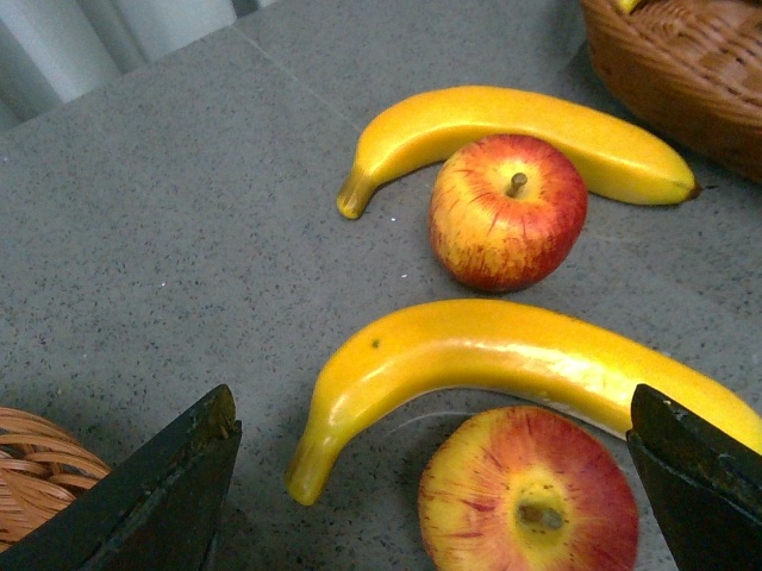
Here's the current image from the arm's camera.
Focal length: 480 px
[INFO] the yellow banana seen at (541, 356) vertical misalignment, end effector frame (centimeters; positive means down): 4.9
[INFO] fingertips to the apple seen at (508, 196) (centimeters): 13.1
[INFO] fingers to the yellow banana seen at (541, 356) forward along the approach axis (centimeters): 7.6
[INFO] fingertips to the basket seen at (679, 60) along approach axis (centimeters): 19.0
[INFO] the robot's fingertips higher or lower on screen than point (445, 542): higher
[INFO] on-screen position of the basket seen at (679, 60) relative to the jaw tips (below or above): above
